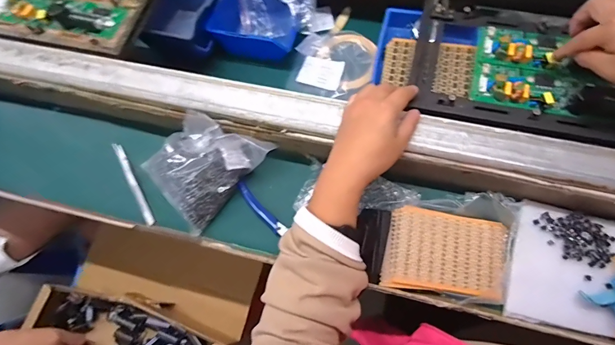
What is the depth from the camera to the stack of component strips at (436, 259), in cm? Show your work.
Edges: (386, 244), (505, 260)
Physical size across the view ≈ 13.5 cm
Size in pixels = √((505 - 386)² + (260 - 244)²) = 120 px
Focal length ≈ 340 px
Depth = focal length × physical size / size in pixels = 340 × 13.5 / 120 = 38.2 cm
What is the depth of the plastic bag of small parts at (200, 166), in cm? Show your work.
Edges: (273, 143), (193, 234)
Physical size across the view ≈ 14.9 cm
Size in pixels = √((273 - 193)² + (234 - 143)²) = 121 px
Depth = focal length × physical size / size in pixels = 340 × 14.9 / 121 = 41.9 cm
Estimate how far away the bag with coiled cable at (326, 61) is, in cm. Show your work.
Edges: (289, 76), (372, 75)
Physical size across the view ≈ 13.1 cm
Size in pixels = √((372 - 289)² + (76 - 75)²) = 83 px
Depth = focal length × physical size / size in pixels = 340 × 13.1 / 83 = 53.7 cm
